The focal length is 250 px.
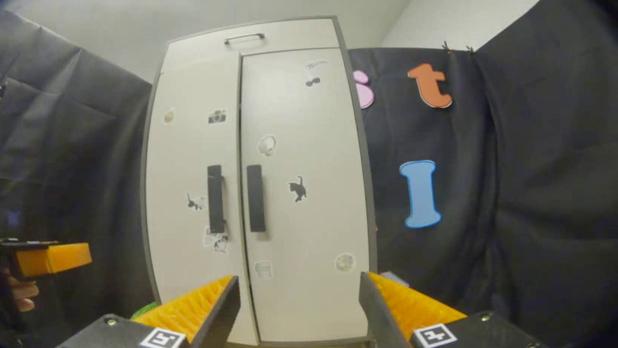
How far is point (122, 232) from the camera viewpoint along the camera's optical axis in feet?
3.28

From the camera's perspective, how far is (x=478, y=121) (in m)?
0.93

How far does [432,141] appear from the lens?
3.221 feet

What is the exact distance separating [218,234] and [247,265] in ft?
0.33

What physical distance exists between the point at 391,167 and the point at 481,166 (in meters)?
0.45

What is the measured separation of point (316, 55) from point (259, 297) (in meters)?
0.68

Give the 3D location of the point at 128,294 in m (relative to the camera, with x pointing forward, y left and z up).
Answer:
(0.915, 1.021, -0.781)

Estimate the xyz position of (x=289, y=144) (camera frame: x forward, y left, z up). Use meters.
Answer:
(0.513, 0.041, 0.072)

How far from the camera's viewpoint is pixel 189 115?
53.1cm

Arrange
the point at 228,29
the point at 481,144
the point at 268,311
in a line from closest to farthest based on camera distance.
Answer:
the point at 268,311 < the point at 228,29 < the point at 481,144

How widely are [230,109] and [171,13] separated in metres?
2.00

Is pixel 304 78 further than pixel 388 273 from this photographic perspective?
No

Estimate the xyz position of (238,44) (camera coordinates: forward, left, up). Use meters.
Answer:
(0.593, 0.201, 0.435)

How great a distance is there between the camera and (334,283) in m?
0.46

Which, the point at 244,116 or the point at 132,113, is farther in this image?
the point at 132,113

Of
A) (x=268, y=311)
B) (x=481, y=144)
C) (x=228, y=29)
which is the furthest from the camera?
(x=481, y=144)

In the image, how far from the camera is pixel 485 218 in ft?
2.93

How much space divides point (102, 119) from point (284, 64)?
1.19 metres

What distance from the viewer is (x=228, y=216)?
1.585 feet

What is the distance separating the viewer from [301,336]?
443 millimetres

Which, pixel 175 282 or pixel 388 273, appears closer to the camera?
pixel 175 282

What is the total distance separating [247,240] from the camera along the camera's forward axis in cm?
48.2

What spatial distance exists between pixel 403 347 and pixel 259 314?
0.51 meters
